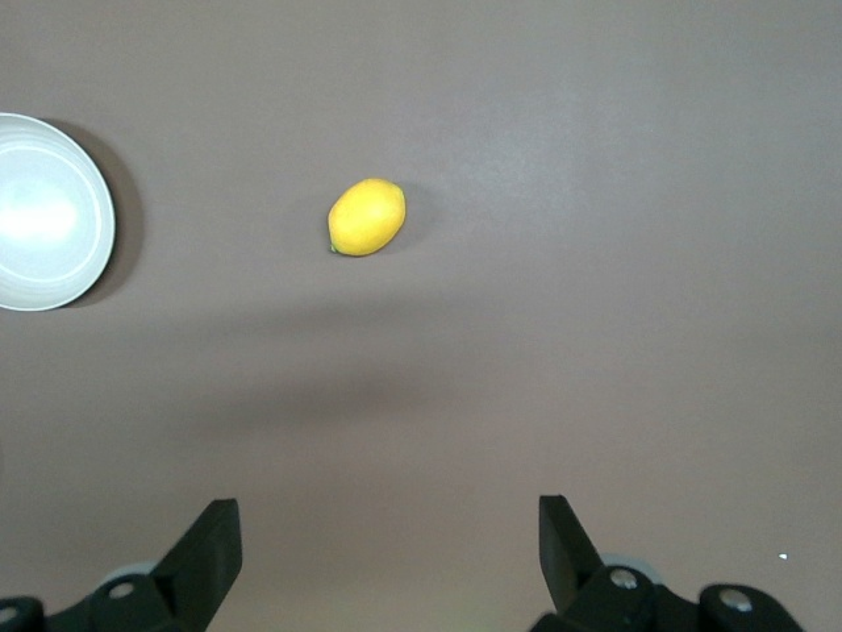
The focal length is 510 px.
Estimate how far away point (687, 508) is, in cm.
58.8
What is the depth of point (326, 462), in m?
0.584
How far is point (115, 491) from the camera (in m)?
0.595
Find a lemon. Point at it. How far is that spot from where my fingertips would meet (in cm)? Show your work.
Where the fingertips would meet: pixel (390, 503), depth ≈ 16.4 cm
Lemon: pixel (370, 213), depth ≈ 47.6 cm
Forward = object depth - fingertip depth = 47.6 - 16.4 = 31.2 cm
Right of the fingertips ≈ -3.9 cm
Down from the fingertips ≈ -15.7 cm
Total distance = √(forward² + right² + down²) = √(31.2² + (-3.9)² + (-15.7)²) = 35.1 cm
